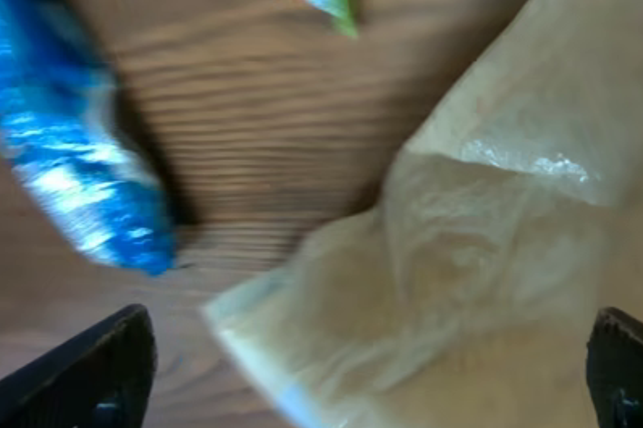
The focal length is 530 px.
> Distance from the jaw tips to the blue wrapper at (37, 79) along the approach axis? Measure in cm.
~12.6 centimeters.
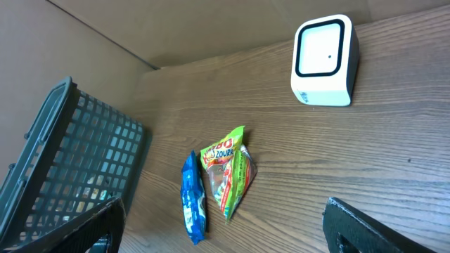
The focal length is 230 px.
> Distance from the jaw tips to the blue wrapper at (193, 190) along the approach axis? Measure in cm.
~31.1 centimeters.
